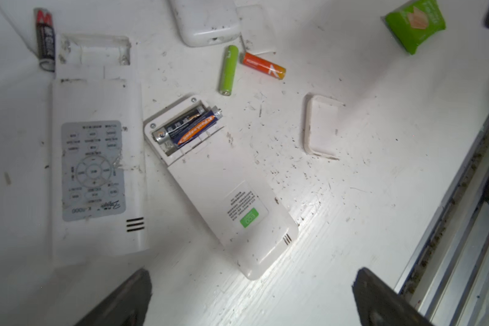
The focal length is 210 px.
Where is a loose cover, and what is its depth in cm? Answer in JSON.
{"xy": [321, 126], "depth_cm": 20.6}
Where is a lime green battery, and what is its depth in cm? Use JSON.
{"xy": [228, 70], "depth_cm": 18.4}
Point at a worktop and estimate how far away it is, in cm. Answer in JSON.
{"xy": [325, 235], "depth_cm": 19.1}
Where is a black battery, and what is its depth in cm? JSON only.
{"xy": [44, 39], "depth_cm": 15.1}
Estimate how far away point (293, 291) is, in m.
0.176
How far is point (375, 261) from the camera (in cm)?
20.0
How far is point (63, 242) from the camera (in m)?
0.127
